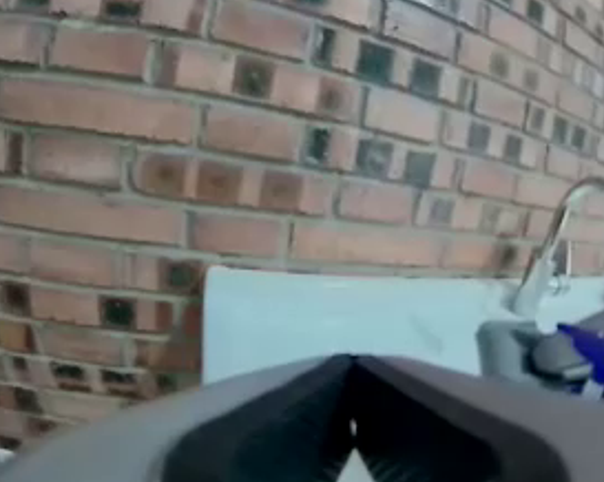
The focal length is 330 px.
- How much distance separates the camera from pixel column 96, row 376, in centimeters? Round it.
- I'd say 43 cm.
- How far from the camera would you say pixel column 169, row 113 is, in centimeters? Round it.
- 34 cm from the camera.
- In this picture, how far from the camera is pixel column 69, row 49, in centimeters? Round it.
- Somewhere near 29 cm.
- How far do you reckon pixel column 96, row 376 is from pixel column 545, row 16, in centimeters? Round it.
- Straight line: 89 cm.
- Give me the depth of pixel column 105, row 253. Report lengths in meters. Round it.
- 0.38 m.
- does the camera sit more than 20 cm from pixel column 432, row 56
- yes
